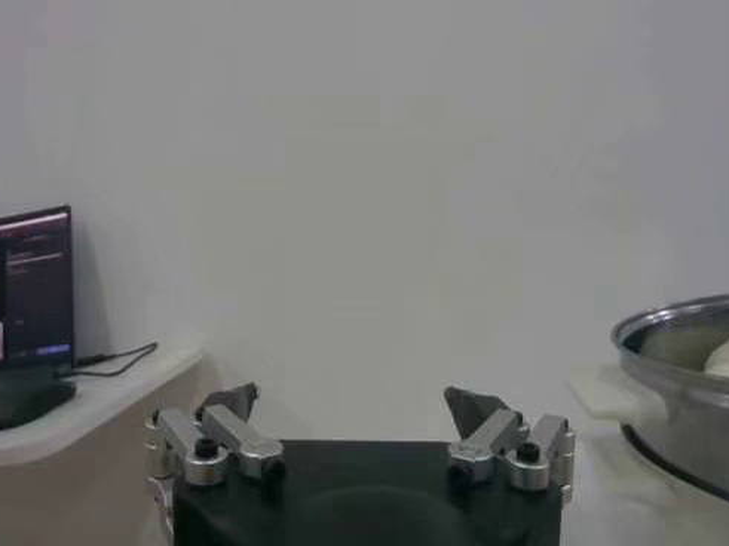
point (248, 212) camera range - 752 mm
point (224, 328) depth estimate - 765 mm
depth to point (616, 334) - 419 mm
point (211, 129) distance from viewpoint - 751 mm
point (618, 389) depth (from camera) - 361 mm
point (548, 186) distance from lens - 701 mm
